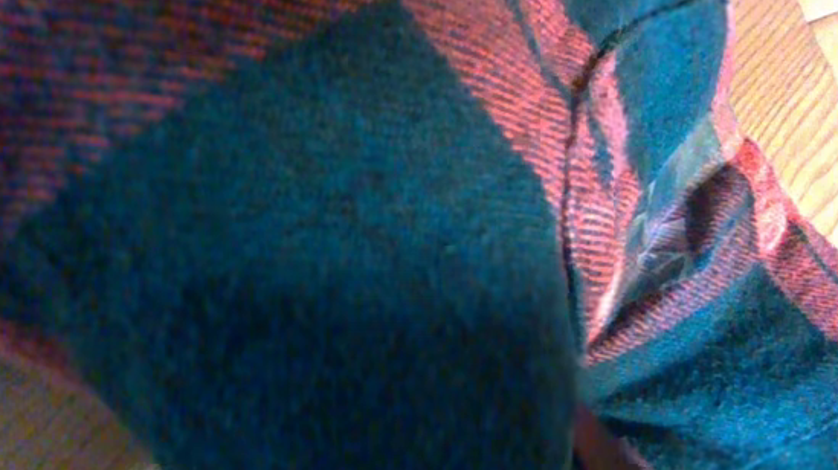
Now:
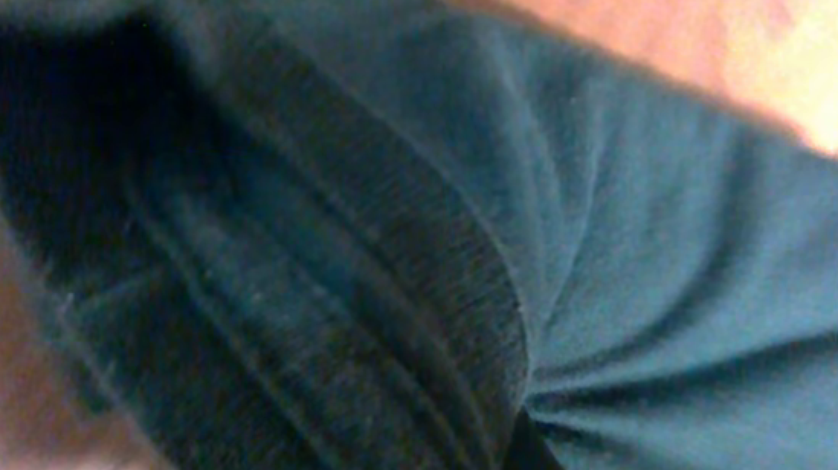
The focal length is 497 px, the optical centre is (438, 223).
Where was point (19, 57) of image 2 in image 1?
out of view
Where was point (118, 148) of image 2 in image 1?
out of view
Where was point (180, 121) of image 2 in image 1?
out of view
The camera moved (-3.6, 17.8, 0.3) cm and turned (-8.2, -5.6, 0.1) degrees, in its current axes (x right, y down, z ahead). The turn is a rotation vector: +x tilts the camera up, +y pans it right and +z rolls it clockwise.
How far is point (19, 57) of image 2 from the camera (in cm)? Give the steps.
Same point in image 1: out of view, so can't triangulate
Depth ≈ 8.6 cm
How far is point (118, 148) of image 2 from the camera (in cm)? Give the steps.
Same point in image 1: out of view, so can't triangulate
Depth ≈ 9.7 cm
